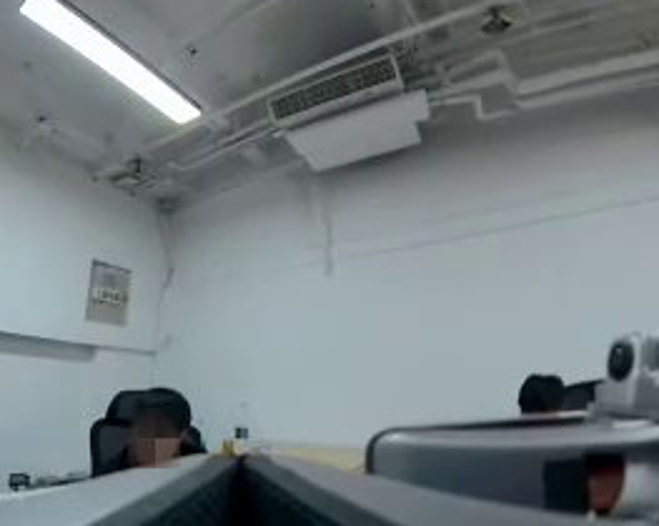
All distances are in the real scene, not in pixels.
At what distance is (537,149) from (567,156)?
0.674 feet

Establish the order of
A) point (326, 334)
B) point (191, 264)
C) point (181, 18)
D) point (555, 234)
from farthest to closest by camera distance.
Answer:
point (191, 264) > point (326, 334) > point (555, 234) > point (181, 18)

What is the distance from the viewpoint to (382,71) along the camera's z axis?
2090mm

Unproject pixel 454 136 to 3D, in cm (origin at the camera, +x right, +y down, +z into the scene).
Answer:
(93.8, -91.3, 275.0)

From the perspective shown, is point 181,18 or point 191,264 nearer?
point 181,18

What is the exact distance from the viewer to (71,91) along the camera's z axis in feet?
7.307

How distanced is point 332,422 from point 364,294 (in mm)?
916

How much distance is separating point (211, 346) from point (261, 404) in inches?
26.67

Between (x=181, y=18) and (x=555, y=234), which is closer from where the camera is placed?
(x=181, y=18)

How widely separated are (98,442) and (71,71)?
2442 millimetres

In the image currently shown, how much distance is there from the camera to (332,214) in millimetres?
2969

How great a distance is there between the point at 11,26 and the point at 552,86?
3323mm

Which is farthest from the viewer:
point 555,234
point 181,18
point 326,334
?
point 326,334

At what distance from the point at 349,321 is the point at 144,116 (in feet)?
7.489

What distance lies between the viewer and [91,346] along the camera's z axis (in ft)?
8.647

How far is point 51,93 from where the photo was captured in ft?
6.879

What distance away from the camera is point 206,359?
3008 millimetres

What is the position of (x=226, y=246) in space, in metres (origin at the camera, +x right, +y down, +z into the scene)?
(-0.900, -0.147, 3.251)

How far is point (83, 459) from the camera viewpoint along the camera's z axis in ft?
7.852

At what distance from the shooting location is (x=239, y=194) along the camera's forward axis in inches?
132.14

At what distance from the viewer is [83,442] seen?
7.944ft

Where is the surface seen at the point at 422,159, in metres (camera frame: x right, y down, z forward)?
(0.699, -0.760, 2.807)

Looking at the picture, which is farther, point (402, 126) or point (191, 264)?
point (191, 264)
